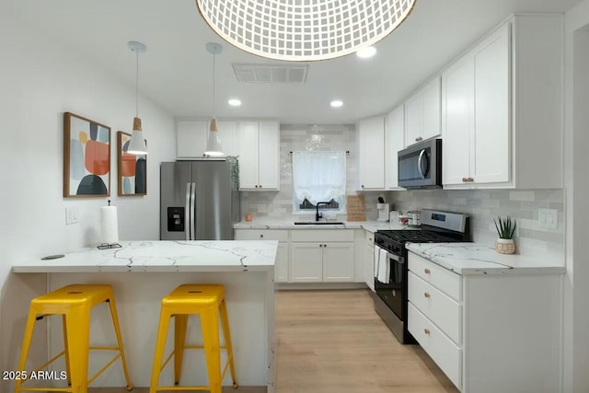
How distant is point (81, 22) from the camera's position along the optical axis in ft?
5.80

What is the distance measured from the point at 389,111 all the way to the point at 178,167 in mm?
2752

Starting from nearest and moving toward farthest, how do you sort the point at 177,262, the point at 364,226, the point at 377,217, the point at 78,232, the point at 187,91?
the point at 177,262 < the point at 78,232 < the point at 187,91 < the point at 364,226 < the point at 377,217

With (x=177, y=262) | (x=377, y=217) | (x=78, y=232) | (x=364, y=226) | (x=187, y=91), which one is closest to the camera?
(x=177, y=262)

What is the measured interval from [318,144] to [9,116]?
11.1 feet

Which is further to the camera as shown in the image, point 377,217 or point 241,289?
point 377,217

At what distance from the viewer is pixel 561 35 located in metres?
1.71

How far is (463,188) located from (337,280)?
6.86 feet

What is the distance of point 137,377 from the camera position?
1.89m

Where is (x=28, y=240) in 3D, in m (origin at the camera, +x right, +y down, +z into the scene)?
(-1.62, 0.27, 1.73)

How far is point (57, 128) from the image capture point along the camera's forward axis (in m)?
1.94

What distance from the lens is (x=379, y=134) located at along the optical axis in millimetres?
3848

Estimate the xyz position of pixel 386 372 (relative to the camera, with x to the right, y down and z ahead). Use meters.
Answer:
(0.68, 1.30, 2.12)

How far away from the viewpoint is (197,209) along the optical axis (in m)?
3.42

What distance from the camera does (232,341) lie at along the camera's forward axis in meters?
1.88

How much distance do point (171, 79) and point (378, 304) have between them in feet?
9.98

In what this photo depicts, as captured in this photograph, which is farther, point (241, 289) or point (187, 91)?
point (187, 91)

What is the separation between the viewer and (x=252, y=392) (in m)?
1.85

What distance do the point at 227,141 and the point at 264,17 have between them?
351 cm

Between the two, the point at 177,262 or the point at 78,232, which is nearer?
the point at 177,262

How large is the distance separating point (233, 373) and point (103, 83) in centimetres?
248

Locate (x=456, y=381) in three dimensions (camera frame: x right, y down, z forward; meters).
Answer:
(1.00, 1.14, 1.76)

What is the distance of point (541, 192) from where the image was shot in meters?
1.87
